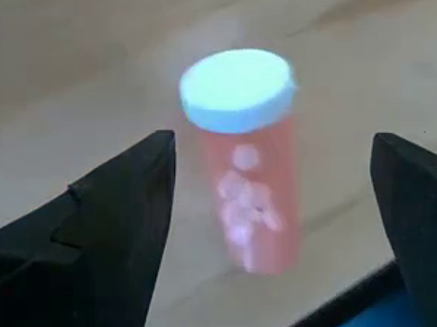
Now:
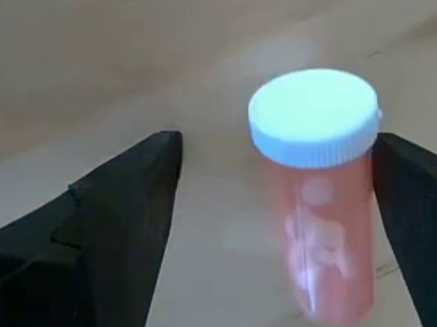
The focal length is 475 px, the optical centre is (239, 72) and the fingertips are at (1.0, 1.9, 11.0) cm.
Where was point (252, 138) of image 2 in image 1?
[184, 111]
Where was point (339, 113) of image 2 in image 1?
[261, 86]
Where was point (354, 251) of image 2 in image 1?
[280, 209]
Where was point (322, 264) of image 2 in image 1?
[253, 223]
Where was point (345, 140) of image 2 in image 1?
[264, 107]
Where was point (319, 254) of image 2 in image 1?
[250, 214]
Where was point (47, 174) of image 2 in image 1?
[2, 153]
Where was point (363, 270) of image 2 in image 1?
[289, 226]
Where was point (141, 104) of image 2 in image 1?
[86, 86]
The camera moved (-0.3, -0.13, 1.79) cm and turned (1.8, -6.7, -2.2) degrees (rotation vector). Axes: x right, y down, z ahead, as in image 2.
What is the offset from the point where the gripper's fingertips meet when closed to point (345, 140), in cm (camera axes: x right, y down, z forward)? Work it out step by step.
In image 1: (264, 107)
Lens distortion: small
With the camera's turn undone = (264, 107) rotated by (-1.8, 6.7, 2.2) degrees = (319, 125)
Parallax in x = 319 - 345 = -26 px
Pixels from centre = 319 - 239 = 80 px
Depth = (focal length * move right - pixels from centre * move ahead) / parallax = (475 * (-0.3) - 80 * 1.79) / (-26) = (-142.5 - 143.2) / (-26) = -285.7 / (-26) = 11.0 cm
Right of the camera = (x - centre x) * depth / focal length = (345 - 239) * 11.0 / 475 = 2.5 cm
Down from the camera = (y - centre y) * depth / focal length = (140 - 72) * 11.0 / 475 = 1.6 cm
From the fingertips = (right, down, depth) - fingertips = (2.5, 1.6, 11.0) - (1.0, 1.9, 11.0) = (1.5, -0.3, 0.0) cm
Would closing now pinch that exact spot? yes
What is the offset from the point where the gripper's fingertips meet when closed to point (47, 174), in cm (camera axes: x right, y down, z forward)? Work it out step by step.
In image 1: (2, 153)
Lens distortion: small
With the camera's turn undone = (2, 153) rotated by (-1.8, 6.7, 2.2) degrees = (64, 156)
Parallax in y = 156 - 174 = -18 px
Pixels from centre = 156 - 72 = 84 px
Depth = (focal length * move down - pixels from centre * move ahead) / parallax = (475 * (-0.13) - 84 * 1.79) / (-18) = (-61.75 - 150.36) / (-18) = -212.11 / (-18) = 11.8 cm
Right of the camera = (x - centre x) * depth / focal length = (47 - 239) * 11.8 / 475 = -4.8 cm
Down from the camera = (y - centre y) * depth / focal length = (174 - 72) * 11.8 / 475 = 2.5 cm
From the fingertips = (right, down, depth) - fingertips = (-4.8, 2.5, 11.8) - (1.0, 1.9, 11.0) = (-5.8, 0.6, 0.8) cm
Would closing now pinch that exact spot? no
